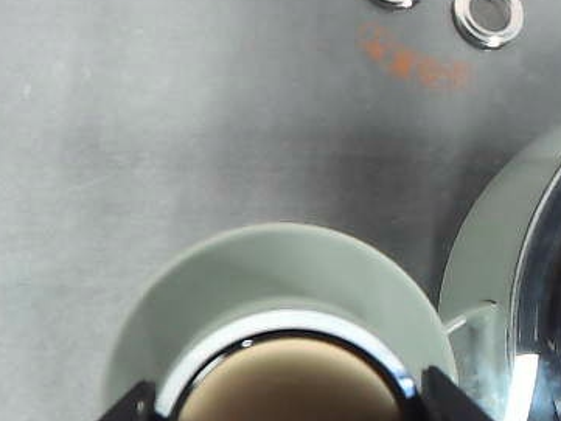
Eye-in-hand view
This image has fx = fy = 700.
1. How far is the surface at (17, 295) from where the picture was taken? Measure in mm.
about 412 mm
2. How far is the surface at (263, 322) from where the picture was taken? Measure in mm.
about 93 mm
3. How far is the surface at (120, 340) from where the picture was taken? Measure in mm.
about 122 mm
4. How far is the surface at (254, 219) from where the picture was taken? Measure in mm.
about 412 mm
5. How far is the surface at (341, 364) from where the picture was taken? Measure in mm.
about 89 mm
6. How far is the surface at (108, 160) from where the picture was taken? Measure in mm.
about 422 mm
